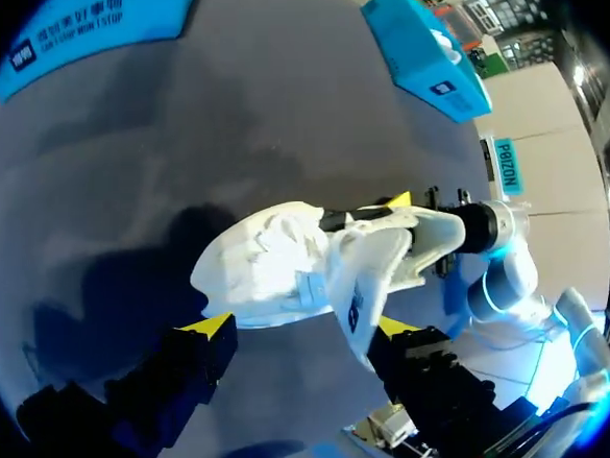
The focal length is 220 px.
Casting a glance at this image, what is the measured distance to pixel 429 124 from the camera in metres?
0.418

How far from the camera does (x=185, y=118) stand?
0.185 metres

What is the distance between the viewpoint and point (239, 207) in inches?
8.44

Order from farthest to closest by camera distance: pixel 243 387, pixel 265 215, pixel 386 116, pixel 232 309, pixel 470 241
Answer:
pixel 386 116 → pixel 470 241 → pixel 243 387 → pixel 265 215 → pixel 232 309

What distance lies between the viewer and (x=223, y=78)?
20.3cm

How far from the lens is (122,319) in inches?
5.82

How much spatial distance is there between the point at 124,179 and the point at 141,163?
0.024 meters

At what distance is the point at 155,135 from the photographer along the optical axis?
17.1 cm

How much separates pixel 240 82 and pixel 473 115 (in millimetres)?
666

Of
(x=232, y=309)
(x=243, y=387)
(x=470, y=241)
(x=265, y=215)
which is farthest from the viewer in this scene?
(x=470, y=241)

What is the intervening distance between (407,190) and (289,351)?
30.8 centimetres

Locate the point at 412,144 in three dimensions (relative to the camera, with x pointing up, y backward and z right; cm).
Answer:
(16.4, -36.9, 20.8)

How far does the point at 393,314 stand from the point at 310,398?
0.185 metres

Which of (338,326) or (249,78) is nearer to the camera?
(249,78)

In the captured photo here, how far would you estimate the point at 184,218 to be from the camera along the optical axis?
0.614 feet

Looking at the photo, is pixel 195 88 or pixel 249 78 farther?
pixel 249 78

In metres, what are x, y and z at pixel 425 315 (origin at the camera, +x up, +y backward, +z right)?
(-0.173, -0.371, 0.244)

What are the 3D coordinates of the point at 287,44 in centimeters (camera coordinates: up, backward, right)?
(27.9, -24.5, -2.5)

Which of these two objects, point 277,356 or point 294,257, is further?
point 277,356

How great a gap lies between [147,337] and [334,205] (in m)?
0.262

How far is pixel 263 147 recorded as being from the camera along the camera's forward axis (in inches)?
8.97

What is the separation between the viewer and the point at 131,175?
0.527ft

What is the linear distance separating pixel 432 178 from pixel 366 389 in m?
0.422
